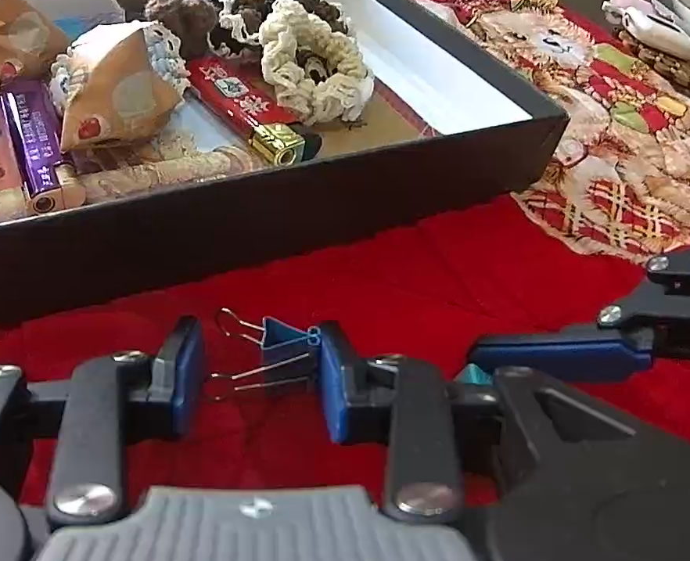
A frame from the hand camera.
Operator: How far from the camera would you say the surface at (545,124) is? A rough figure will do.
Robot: 24cm or so.
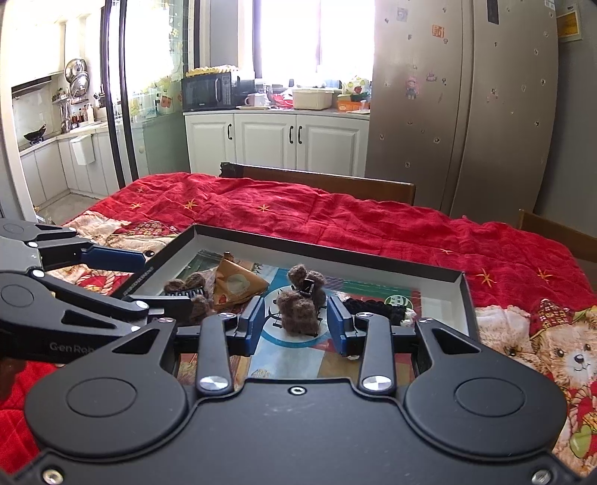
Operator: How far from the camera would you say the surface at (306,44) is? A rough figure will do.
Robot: 173cm or so.
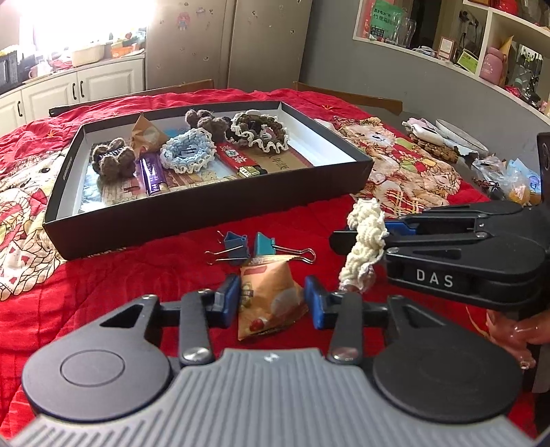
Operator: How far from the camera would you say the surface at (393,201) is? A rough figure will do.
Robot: 28cm or so.
